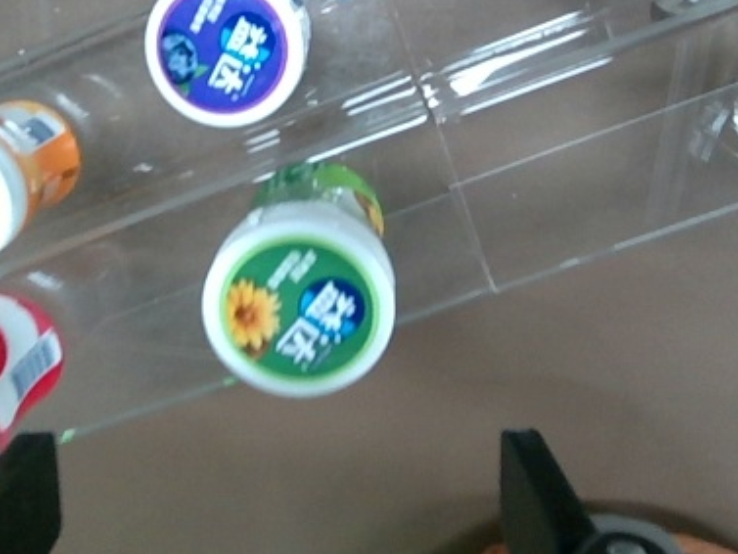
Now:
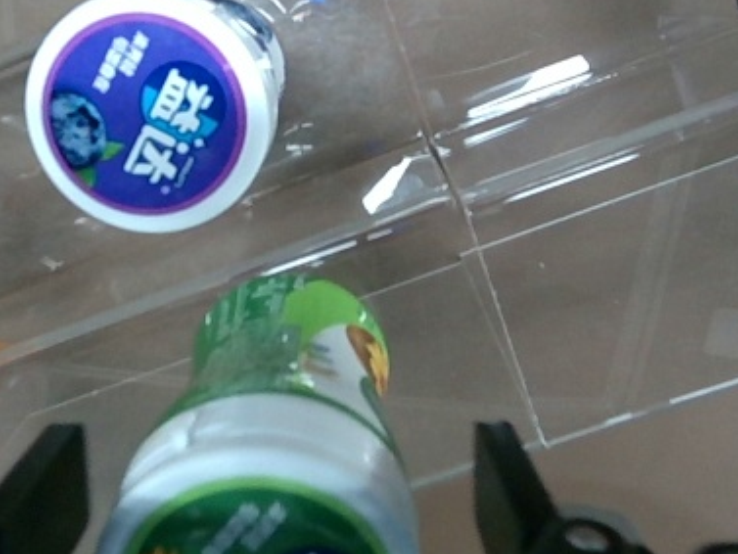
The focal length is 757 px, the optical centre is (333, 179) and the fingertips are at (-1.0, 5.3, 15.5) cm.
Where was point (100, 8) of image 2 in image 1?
out of view
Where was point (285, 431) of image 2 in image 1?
[316, 216]
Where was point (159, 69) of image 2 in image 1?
[232, 17]
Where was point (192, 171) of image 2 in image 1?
[253, 84]
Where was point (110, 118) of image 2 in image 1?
[200, 49]
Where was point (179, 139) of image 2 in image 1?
[244, 63]
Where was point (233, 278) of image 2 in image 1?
[275, 169]
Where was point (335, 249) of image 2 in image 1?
[345, 147]
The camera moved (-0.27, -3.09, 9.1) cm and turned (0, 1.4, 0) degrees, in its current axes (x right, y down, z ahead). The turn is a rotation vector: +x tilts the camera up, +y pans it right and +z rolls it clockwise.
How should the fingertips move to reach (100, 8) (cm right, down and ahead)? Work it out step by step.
Same point in image 1: out of view, so can't triangulate
Depth by eye ~ 16.2 cm
Right of the camera = (x - centre x) * depth / focal length = (100 - 333) * 16.2 / 757 = -5.0 cm
Down from the camera = (y - centre y) * depth / focal length = (8 - 179) * 16.2 / 757 = -3.7 cm
From the fingertips = (right, down, depth) - fingertips = (-5.0, -3.7, 16.2) - (-1.0, 5.3, 15.5) = (-4.0, -9.0, 0.7) cm
Between the fingers? no
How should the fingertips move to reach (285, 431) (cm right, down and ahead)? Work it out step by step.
Same point in image 1: (316, 216)
Lens distortion: small
With the camera's turn undone = (316, 216) rotated by (0, -1.4, 0) degrees = (297, 216)
Parallax in y = 216 - 431 = -215 px
Pixels from centre = 216 - 179 = 37 px
Depth = (focal length * move down - pixels from centre * move ahead) / parallax = (757 * (-3.09) - 37 * 9.1) / (-215) = (-2339.13 - 336.7) / (-215) = -2675.83 / (-215) = 12.4 cm
Right of the camera = (x - centre x) * depth / focal length = (285 - 333) * 12.4 / 757 = -0.8 cm
Down from the camera = (y - centre y) * depth / focal length = (431 - 179) * 12.4 / 757 = 4.1 cm
From the fingertips = (right, down, depth) - fingertips = (-0.8, 4.1, 12.4) - (-1.0, 5.3, 15.5) = (0.2, -1.2, -3.1) cm
Between the fingers? maybe
